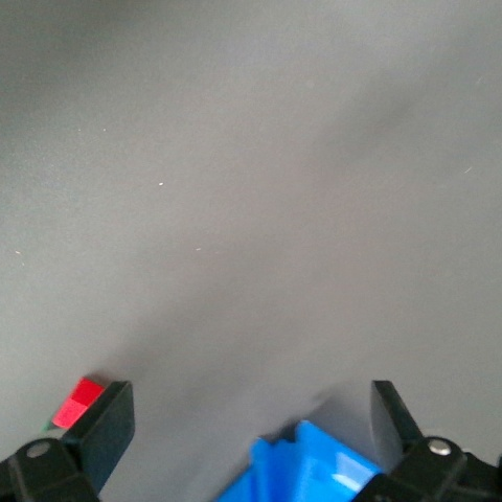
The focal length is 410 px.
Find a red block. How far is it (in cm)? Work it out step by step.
Position in the image: (87, 391)
Opposite edges: (61, 427), (94, 382)
Size in the image = √((94 − 61)² + (427 − 382)²) = 56 px
Real size ≈ 5.6 cm
Depth = focal length × real size ÷ size in the image = 410 × 5.6 ÷ 56 = 41.0 cm
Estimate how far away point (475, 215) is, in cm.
40.9
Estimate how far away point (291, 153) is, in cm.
36.8
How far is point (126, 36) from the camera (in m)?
0.32
